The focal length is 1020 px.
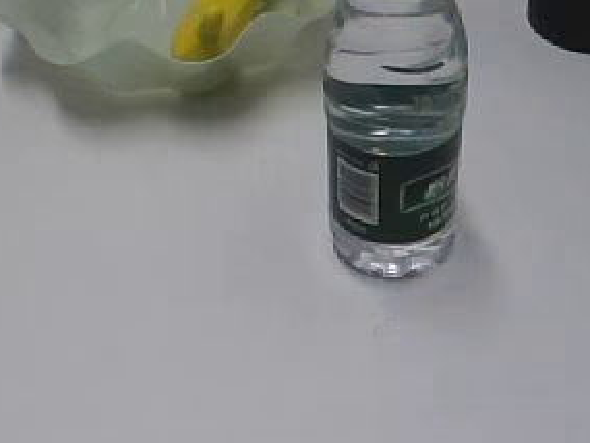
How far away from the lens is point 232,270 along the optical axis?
1.555 ft

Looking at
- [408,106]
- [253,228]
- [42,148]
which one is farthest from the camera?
[42,148]

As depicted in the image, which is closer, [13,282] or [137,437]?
[137,437]

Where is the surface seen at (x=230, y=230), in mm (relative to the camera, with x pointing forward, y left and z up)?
(493, 31, -5)

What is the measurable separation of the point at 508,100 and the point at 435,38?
6.92 inches

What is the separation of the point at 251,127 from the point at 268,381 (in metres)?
0.170

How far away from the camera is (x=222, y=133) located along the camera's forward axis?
54.6cm

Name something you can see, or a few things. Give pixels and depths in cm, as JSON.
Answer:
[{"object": "bottle", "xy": [398, 90], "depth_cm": 39.5}]

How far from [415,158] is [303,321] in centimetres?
9.0

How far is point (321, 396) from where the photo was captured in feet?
1.378

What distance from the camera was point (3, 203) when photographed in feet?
1.688

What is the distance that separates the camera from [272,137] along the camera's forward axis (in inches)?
21.32

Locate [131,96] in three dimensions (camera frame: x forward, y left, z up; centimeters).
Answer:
(57.0, 9.0, 6.9)

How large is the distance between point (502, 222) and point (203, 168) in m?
0.154

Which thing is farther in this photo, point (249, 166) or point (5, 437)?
point (249, 166)

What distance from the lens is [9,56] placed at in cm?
60.5

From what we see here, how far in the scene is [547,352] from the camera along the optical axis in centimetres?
43.0

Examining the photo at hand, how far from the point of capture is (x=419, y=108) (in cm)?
40.0
